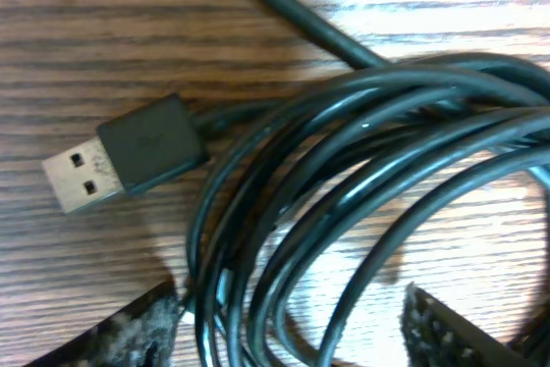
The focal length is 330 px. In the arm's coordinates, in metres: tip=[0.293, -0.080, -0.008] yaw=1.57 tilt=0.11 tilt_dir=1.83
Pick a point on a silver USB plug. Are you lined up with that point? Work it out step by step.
Silver USB plug: at (79, 169)
Where the gripper would land: (291, 301)
Error right in the picture ≈ -0.047 m
Error up in the picture ≈ 0.043 m
Picture right, in the arm's axes = (cos(yaw), sin(yaw)) = (cos(1.57), sin(1.57)) = (0.001, 1.000)
Picture up, in the arm's axes = (-sin(yaw), cos(yaw)) = (-1.000, 0.001)
Move = error right × picture right + error up × picture up = -0.047 × (0.001, 1.000) + 0.043 × (-1.000, 0.001) = (-0.043, -0.047) m
New position = tip + move = (0.293, -0.080) + (-0.043, -0.047) = (0.250, -0.127) m
Length of the move = √((-0.043)² + (-0.047)²) = 0.064 m
Lined up (within 0.02 m)? 0.064 ≥ 0.02, so no
